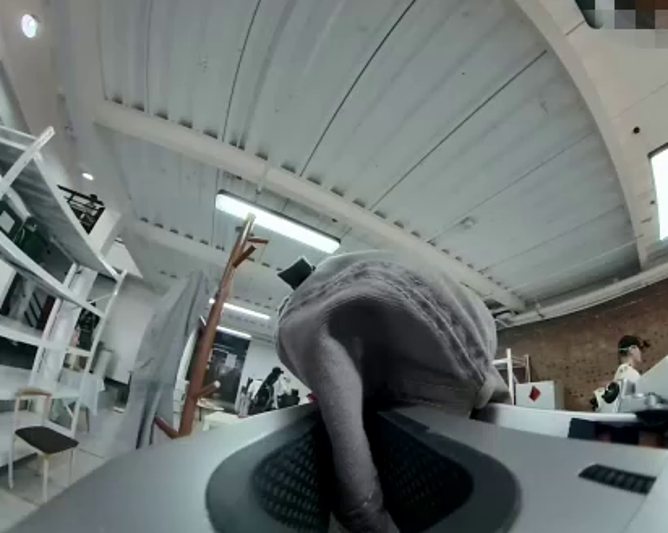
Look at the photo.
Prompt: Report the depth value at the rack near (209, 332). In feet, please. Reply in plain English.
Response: The camera's distance to the rack near (209, 332) comes out to 2.1 feet.

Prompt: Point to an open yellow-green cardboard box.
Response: I can't see the open yellow-green cardboard box here.

